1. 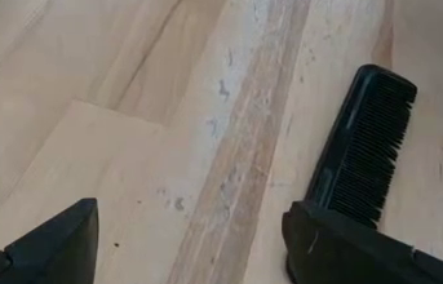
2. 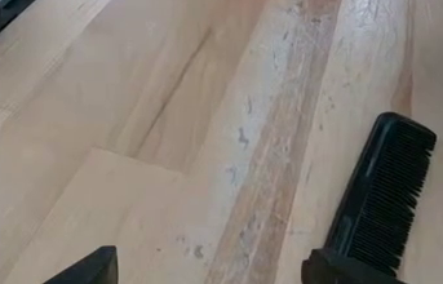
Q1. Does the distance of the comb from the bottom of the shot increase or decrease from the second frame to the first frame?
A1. Increase

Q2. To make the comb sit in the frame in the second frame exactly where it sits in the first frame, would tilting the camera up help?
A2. No

